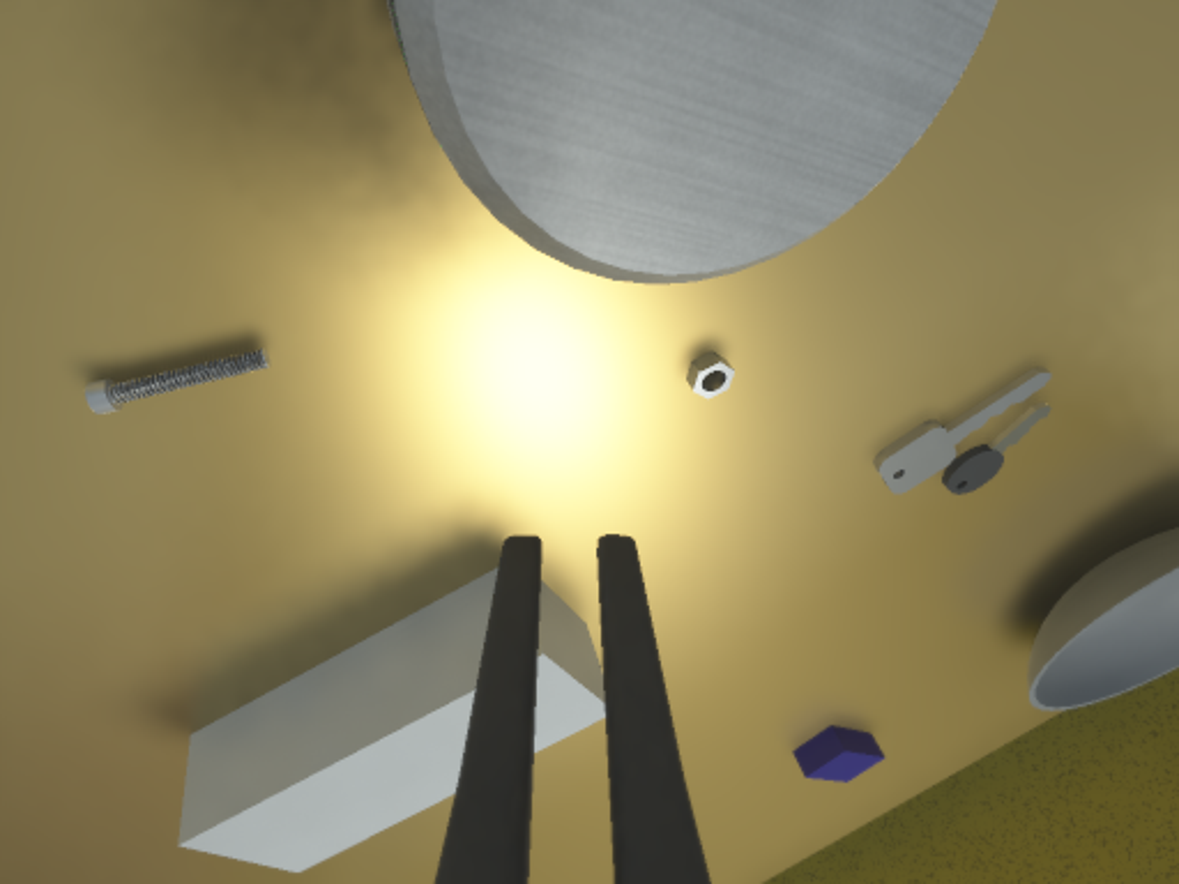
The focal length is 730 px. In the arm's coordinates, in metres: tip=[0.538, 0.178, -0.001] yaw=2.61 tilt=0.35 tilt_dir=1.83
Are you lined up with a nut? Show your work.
Nut: at (714, 380)
Going straight down, the gripper lands at: (513, 381)
Gap right in the image ≈ 0.050 m
Gap up in the image ≈ -0.008 m
Image right, in the arm's axes = (cos(yaw), sin(yaw)) = (cos(2.61), sin(2.61)) = (-0.862, 0.507)
Image up, in the arm's axes = (-sin(yaw), cos(yaw)) = (-0.507, -0.862)
Move = gap right · image right + gap up · image up = 0.050 · (-0.862, 0.507) + (-0.008) · (-0.507, -0.862) = (-0.039, 0.032) m
Target = tip + move = (0.538, 0.178) + (-0.039, 0.032) = (0.499, 0.210) m
Distance to move = √((-0.039)² + 0.032²) = 0.050 m
Lined up (within 0.02 m)? 0.050 ≥ 0.02, so no
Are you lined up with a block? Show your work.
Block: at (371, 733)
Going straight down, the gripper lands at: (513, 381)
Gap right in the image ≈ -0.048 m
Gap up in the image ≈ -0.088 m
Image right, in the arm's axes = (cos(yaw), sin(yaw)) = (cos(2.61), sin(2.61)) = (-0.862, 0.507)
Image up, in the arm's axes = (-sin(yaw), cos(yaw)) = (-0.507, -0.862)
Move = gap right · image right + gap up · image up = -0.048 · (-0.862, 0.507) + (-0.088) · (-0.507, -0.862) = (0.086, 0.052) m
Target = tip + move = (0.538, 0.178) + (0.086, 0.052) = (0.624, 0.230) m
Distance to move = √(0.086² + 0.052²) = 0.100 m
Lined up (within 0.02 m)? 0.100 ≥ 0.02, so no
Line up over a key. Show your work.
Key: at (938, 440)
Going straight down, the gripper lands at: (513, 381)
Gap right in the image ≈ 0.129 m
Gap up in the image ≈ -0.046 m
Image right, in the arm's axes = (cos(yaw), sin(yaw)) = (cos(2.61), sin(2.61)) = (-0.862, 0.507)
Image up, in the arm's axes = (-sin(yaw), cos(yaw)) = (-0.507, -0.862)
Move = gap right · image right + gap up · image up = 0.129 · (-0.862, 0.507) + (-0.046) · (-0.507, -0.862) = (-0.088, 0.105) m
Target = tip + move = (0.538, 0.178) + (-0.088, 0.105) = (0.450, 0.283) m
Distance to move = √((-0.088)² + 0.105²) = 0.137 m
Lined up before the move (within 0.02 m)? 0.137 ≥ 0.02, so no
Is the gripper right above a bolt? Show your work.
Bolt: at (169, 380)
Going straight down, the gripper lands at: (513, 381)
Gap right in the image ≈ -0.065 m
Gap up in the image ≈ 0.016 m
Image right, in the arm's axes = (cos(yaw), sin(yaw)) = (cos(2.61), sin(2.61)) = (-0.862, 0.507)
Image up, in the arm's axes = (-sin(yaw), cos(yaw)) = (-0.507, -0.862)
Move = gap right · image right + gap up · image up = -0.065 · (-0.862, 0.507) + 0.016 · (-0.507, -0.862) = (0.048, -0.047) m
Target = tip + move = (0.538, 0.178) + (0.048, -0.047) = (0.586, 0.131) m
Distance to move = √(0.048² + (-0.047)²) = 0.067 m
Lined up (within 0.02 m)? 0.067 ≥ 0.02, so no
